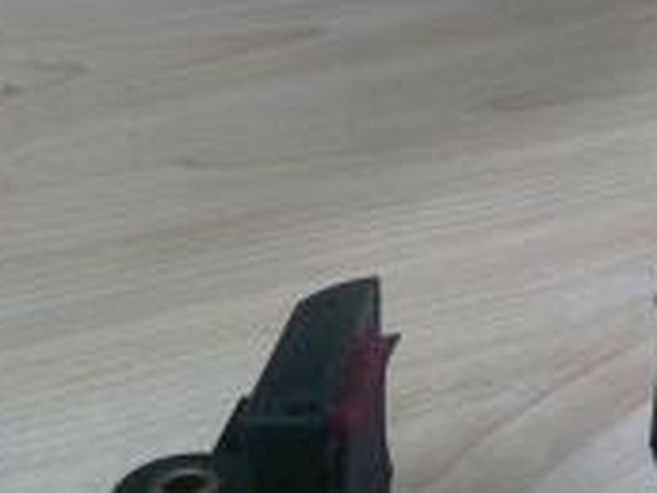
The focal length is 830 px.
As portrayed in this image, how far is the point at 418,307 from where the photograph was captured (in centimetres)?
19.1

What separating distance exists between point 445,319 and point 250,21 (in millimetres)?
134

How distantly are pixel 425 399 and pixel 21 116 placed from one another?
0.139 meters

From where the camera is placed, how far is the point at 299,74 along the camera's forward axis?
25.6 cm

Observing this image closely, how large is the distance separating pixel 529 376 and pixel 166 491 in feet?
0.391

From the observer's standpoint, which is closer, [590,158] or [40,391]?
[40,391]

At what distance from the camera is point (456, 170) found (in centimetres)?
22.6

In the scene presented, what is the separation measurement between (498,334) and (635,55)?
132 millimetres

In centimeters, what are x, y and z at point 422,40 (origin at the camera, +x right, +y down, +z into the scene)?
(3.1, -6.6, 27.1)

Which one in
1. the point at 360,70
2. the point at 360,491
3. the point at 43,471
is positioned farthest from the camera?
the point at 360,70

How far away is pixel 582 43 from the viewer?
272 millimetres

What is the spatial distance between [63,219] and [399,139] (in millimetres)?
90

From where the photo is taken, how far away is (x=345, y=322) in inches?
3.75

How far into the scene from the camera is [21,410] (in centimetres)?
17.3

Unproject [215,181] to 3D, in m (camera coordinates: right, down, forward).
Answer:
(-0.028, -0.016, 0.222)

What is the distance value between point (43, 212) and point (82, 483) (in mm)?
78

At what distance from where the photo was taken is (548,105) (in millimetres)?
247

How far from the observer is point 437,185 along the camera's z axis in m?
0.221

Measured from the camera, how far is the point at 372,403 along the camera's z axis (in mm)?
88

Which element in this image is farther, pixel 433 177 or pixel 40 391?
pixel 433 177

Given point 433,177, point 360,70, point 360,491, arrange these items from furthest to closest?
point 360,70 > point 433,177 > point 360,491

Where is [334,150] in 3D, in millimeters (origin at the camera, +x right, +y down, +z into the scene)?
(3, -26, 231)
